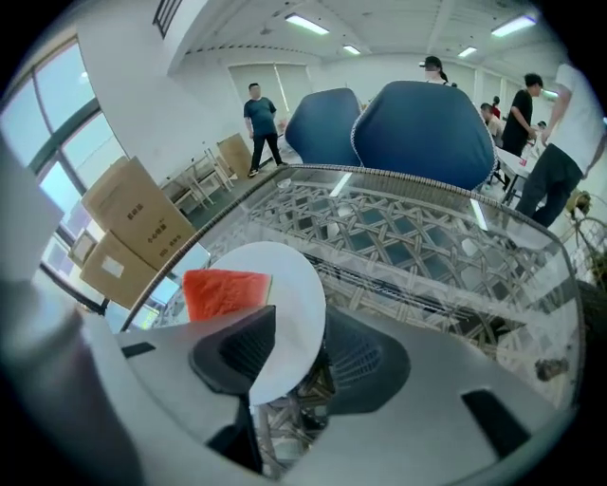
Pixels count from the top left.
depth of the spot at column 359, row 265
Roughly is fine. 5 in
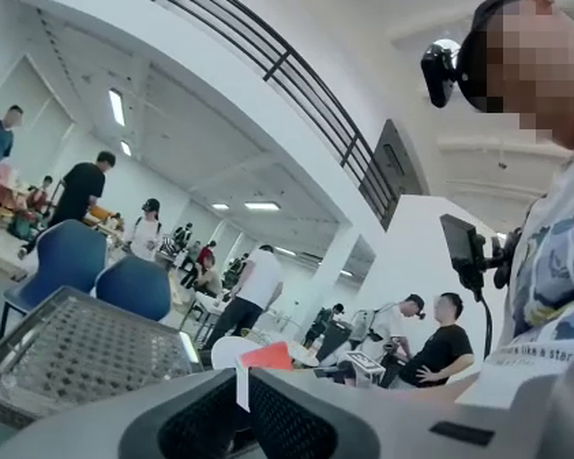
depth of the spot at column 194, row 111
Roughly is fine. 98 in
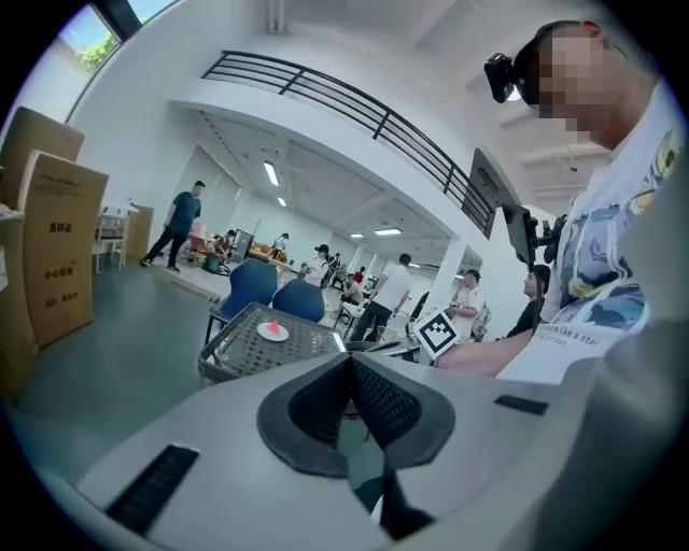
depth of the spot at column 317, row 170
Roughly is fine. 113 in
